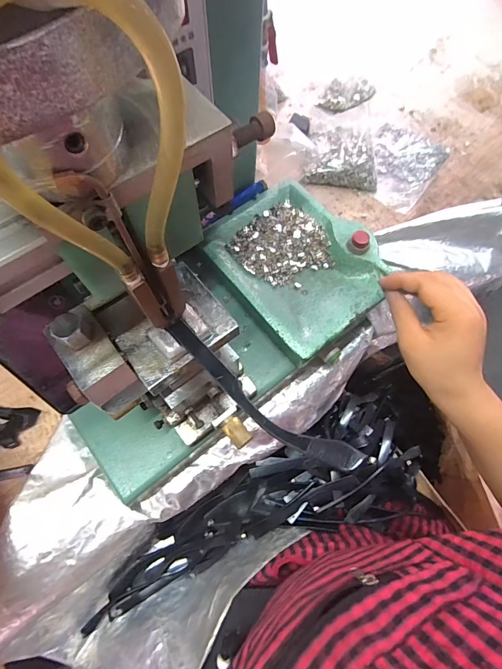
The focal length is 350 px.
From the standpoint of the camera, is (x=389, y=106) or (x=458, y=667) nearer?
(x=458, y=667)

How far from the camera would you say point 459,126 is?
74.8 cm

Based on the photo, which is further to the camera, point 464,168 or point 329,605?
point 464,168

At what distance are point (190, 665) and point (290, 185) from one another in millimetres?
566

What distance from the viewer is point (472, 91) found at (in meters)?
0.834

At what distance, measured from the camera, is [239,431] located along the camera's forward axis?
0.328 m

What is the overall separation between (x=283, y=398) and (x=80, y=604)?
38.2 cm

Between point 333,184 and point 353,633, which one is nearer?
point 353,633

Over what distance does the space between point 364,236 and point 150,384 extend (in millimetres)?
311

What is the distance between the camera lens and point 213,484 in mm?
411

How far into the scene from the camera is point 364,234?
16.46 inches

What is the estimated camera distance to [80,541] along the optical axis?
1.181 feet

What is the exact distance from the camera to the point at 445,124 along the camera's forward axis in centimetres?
74.0

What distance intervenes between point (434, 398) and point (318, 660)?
0.232m

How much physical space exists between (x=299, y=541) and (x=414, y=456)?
213 mm

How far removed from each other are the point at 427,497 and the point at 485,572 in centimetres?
32.7

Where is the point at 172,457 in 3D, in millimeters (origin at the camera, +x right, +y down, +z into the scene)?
(-81, 126, 362)

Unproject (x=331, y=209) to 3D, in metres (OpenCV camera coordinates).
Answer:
(0.130, -0.201, 0.572)

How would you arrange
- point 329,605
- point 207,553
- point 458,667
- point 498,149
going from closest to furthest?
point 458,667 < point 329,605 < point 207,553 < point 498,149

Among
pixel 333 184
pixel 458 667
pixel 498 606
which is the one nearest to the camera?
pixel 458 667

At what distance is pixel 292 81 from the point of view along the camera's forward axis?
0.706 metres

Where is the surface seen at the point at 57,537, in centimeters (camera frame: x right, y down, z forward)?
(-19.5, 20.4, 35.6)

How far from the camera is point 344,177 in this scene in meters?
0.580
